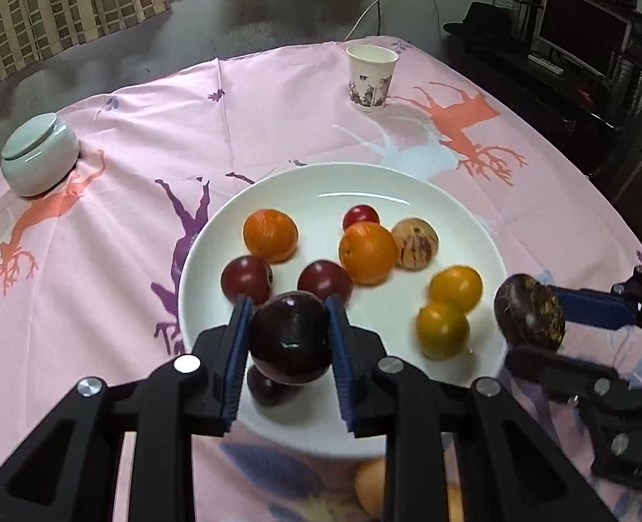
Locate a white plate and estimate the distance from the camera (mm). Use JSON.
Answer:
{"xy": [330, 191], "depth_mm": 308}

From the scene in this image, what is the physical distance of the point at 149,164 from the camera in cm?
35.7

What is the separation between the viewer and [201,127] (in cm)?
40.6

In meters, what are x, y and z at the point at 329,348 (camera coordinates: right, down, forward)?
(0.003, 0.030, 0.110)

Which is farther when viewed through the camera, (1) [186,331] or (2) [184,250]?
(2) [184,250]

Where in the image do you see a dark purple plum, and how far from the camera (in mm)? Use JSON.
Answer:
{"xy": [290, 346], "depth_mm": 102}

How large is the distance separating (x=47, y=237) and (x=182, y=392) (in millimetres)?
369

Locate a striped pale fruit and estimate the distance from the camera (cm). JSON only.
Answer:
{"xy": [415, 242], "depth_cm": 24.6}

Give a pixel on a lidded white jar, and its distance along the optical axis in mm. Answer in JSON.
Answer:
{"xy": [40, 154], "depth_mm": 304}

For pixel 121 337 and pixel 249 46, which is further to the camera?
pixel 249 46

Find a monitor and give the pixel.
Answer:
[583,31]

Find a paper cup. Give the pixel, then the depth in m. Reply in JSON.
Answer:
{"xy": [371, 77], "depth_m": 0.377}

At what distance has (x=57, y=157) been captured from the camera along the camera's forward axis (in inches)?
12.94

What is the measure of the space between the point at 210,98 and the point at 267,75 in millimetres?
114

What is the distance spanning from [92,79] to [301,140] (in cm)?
92.5

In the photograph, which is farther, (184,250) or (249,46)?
(249,46)

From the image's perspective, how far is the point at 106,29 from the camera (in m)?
0.594

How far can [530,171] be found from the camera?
0.337 m

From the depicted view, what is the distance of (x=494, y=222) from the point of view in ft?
0.987

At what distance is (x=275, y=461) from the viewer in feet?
0.617

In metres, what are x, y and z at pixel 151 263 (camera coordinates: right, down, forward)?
(-0.156, 0.005, 0.275)

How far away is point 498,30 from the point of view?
83.8 centimetres

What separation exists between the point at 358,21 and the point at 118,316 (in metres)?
1.133
